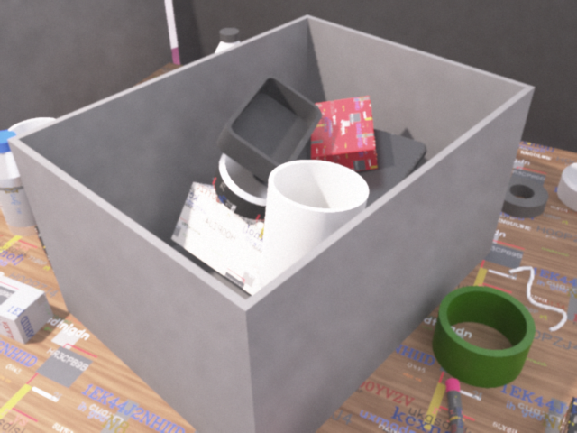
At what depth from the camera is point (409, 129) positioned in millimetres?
718

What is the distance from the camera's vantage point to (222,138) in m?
0.57

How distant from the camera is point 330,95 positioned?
0.78 meters

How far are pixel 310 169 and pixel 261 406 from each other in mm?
206

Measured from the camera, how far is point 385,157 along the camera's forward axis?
2.127 feet

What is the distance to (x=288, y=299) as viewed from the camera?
1.307ft

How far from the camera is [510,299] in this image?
603 mm

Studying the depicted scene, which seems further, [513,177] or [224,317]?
[513,177]

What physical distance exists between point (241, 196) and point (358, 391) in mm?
221

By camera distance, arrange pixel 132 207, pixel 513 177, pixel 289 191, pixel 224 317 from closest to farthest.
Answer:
pixel 224 317 → pixel 289 191 → pixel 132 207 → pixel 513 177

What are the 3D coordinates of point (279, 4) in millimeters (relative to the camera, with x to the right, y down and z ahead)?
(-15, -373, 1049)

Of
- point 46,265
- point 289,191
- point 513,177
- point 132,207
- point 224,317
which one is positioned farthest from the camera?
point 513,177

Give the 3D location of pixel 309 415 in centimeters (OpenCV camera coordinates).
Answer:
(1.8, 17.1, 51.6)

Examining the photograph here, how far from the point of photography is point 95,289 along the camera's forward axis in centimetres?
55.4

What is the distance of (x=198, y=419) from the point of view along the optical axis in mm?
526

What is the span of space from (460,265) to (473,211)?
0.246 ft

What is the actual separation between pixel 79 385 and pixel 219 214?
8.68 inches

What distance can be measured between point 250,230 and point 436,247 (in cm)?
18.9

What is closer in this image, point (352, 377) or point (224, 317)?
point (224, 317)

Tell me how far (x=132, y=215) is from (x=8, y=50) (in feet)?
1.16

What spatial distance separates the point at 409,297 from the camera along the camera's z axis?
22.83 inches

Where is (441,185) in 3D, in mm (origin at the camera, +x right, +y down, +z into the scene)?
(132, -27, 518)

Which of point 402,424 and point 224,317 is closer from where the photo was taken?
point 224,317
